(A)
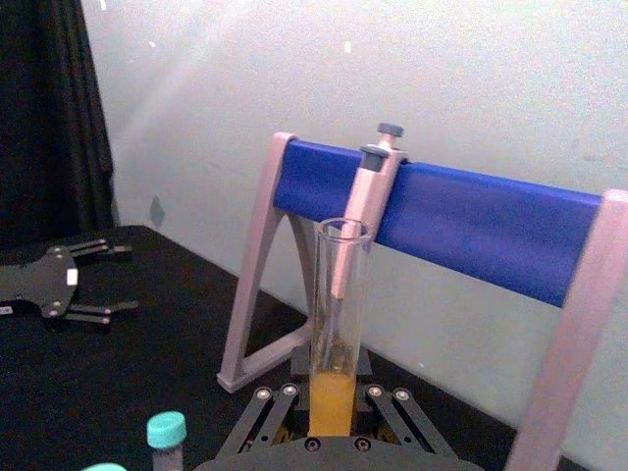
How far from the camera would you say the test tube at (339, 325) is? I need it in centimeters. 12 centimeters
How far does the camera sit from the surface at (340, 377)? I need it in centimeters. 13 centimeters
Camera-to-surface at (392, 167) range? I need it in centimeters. 28 centimeters
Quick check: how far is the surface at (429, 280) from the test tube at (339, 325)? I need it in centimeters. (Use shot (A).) 33 centimeters
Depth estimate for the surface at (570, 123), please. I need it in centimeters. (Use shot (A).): 31 centimeters
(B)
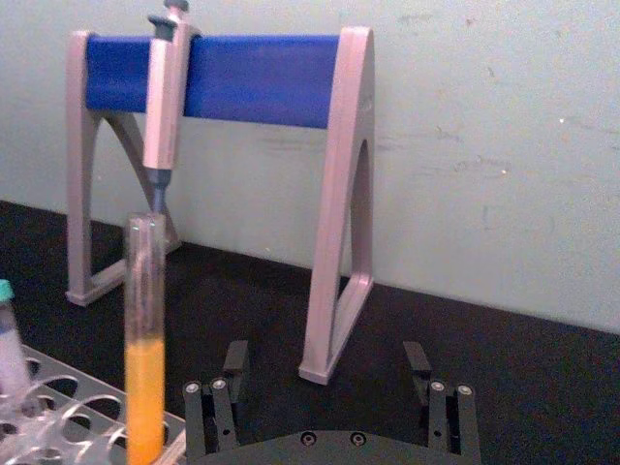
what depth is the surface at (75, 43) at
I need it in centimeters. 36 centimeters
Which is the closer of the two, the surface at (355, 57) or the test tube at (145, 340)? the test tube at (145, 340)
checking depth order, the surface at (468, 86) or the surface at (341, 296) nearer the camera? the surface at (468, 86)
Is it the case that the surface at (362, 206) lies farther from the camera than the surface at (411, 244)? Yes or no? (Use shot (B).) no
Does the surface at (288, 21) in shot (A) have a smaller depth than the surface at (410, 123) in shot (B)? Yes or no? no
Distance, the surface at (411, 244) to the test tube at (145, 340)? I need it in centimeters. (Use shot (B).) 32 centimeters
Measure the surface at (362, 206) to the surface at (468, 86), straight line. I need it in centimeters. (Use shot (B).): 15 centimeters
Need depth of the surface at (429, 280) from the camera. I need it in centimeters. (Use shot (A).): 43 centimeters
